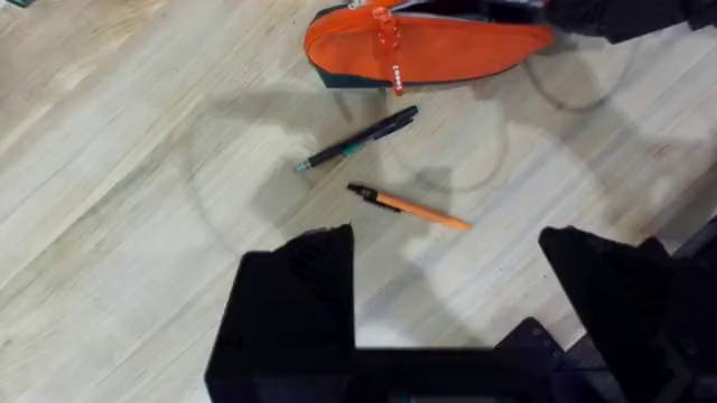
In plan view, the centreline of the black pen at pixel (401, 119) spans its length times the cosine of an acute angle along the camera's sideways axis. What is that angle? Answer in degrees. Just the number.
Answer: 26
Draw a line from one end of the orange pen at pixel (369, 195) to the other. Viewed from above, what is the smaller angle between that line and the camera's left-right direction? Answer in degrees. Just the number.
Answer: 20
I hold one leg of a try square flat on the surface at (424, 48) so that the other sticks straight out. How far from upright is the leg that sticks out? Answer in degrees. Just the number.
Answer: 59
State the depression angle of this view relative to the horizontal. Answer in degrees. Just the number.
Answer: 80
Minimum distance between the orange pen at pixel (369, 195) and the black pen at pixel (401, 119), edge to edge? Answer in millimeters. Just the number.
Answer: 31
